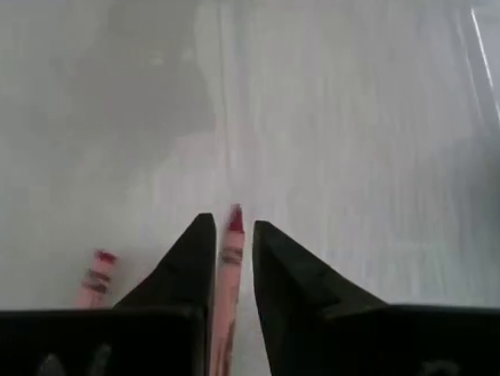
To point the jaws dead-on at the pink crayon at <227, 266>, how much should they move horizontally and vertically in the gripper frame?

0.006 m to the right, then 0.066 m down

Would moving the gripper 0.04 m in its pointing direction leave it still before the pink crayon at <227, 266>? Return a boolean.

true

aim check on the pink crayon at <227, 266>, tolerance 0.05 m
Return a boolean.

false

